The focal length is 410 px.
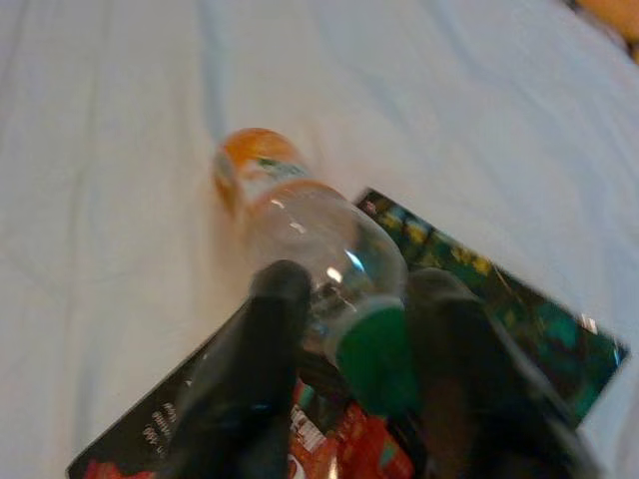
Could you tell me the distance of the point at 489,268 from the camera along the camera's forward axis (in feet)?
0.677

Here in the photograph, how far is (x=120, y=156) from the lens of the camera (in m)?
0.308

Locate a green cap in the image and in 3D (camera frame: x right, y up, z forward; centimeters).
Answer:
(374,359), at (1.3, -3.0, 10.3)

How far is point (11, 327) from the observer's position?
249mm

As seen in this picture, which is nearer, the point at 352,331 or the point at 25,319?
the point at 352,331

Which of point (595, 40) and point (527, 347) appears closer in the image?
point (527, 347)

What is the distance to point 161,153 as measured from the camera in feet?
0.990

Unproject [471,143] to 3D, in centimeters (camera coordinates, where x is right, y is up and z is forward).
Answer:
(9.5, 6.4, 25.6)

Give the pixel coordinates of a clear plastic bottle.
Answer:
[311,240]

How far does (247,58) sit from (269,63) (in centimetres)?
2.4

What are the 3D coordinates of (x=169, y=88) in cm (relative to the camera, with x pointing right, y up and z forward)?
(-13.2, 13.3, 34.0)

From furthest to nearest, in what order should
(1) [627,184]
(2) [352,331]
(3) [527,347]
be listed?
(1) [627,184]
(3) [527,347]
(2) [352,331]

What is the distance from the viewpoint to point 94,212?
0.284m

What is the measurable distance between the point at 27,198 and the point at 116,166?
0.242ft

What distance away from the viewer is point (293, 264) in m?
0.098

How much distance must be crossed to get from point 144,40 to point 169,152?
164 millimetres

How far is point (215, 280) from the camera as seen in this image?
23.9 cm

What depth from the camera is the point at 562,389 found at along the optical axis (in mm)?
173

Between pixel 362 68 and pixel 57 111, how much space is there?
27.3cm
